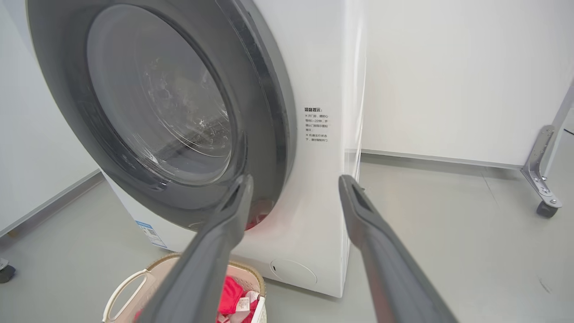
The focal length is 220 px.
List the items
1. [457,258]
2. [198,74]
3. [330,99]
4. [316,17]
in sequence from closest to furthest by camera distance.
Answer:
1. [316,17]
2. [330,99]
3. [198,74]
4. [457,258]

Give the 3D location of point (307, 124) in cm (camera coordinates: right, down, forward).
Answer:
(2.7, -6.7, 27.4)

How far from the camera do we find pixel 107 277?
0.619 metres

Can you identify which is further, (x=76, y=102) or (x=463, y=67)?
(x=463, y=67)

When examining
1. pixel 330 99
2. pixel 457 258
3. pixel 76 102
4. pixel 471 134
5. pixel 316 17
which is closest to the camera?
pixel 316 17

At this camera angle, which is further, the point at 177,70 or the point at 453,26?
the point at 453,26

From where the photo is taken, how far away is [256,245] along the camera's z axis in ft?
1.504

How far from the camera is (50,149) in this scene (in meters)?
0.831

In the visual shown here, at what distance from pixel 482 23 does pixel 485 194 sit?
51.3cm

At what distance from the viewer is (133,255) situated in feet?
2.218

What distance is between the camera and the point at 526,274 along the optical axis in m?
0.477

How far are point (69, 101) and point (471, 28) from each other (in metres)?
0.942

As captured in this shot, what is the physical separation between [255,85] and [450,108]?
2.391 feet

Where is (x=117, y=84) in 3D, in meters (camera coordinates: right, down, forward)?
(-0.298, -0.167, 0.380)

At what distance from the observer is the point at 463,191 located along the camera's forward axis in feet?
2.397

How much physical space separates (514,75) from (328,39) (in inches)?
28.12

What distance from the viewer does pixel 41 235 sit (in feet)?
2.607

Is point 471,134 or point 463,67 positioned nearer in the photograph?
point 463,67

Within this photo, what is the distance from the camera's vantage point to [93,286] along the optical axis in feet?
1.965

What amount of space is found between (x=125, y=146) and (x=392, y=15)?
760 mm

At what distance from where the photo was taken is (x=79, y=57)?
0.336 m

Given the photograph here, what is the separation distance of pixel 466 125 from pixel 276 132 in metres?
0.752

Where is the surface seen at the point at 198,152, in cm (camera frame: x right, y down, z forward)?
(-16.5, -4.9, 41.5)
